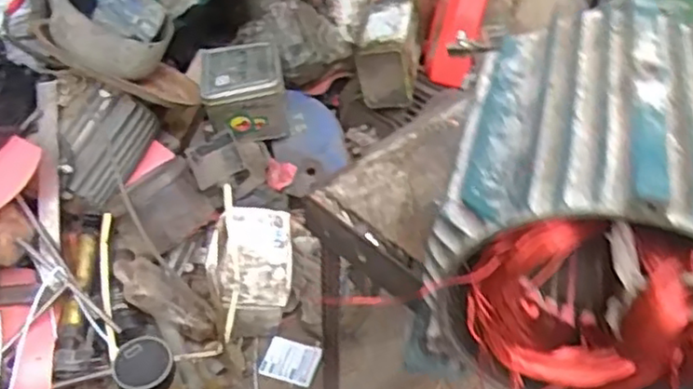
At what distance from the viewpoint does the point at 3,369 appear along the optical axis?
85.9 centimetres

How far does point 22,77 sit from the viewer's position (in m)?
0.967

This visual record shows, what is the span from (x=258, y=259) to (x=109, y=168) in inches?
10.42

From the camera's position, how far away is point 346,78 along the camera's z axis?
118.0cm

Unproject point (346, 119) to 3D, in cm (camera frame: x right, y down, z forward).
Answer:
(0.1, -12.7, 114.1)

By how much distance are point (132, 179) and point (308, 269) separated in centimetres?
32.1

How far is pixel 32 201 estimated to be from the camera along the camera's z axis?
939 mm

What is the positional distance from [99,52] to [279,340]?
488 mm

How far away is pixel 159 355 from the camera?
2.494 feet

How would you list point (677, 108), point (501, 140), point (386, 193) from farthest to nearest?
point (386, 193), point (501, 140), point (677, 108)

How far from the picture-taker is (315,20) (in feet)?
3.644

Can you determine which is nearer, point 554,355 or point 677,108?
point 677,108

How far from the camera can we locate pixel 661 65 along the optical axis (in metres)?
0.352

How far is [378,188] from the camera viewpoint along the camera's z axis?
0.580 metres

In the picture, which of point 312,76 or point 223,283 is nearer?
point 223,283

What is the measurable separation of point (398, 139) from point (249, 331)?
44.6 centimetres

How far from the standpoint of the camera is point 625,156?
31.0 cm

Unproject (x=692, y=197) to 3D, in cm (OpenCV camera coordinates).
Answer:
(15.3, 0.1, 29.7)

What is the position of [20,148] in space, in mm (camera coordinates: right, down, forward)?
(-449, -63, 925)

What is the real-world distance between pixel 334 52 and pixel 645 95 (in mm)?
814

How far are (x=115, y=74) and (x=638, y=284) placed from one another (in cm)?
83.5

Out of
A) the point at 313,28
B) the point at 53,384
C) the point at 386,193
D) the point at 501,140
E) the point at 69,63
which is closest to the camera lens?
the point at 501,140
